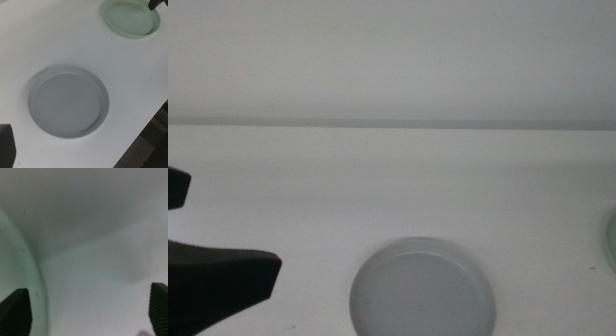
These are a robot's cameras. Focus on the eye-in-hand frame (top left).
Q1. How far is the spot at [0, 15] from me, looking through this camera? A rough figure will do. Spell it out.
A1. Sixty-two centimetres

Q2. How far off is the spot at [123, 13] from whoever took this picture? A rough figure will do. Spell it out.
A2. Seventy centimetres

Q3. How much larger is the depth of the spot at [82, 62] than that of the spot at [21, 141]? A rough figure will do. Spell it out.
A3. Thirteen centimetres

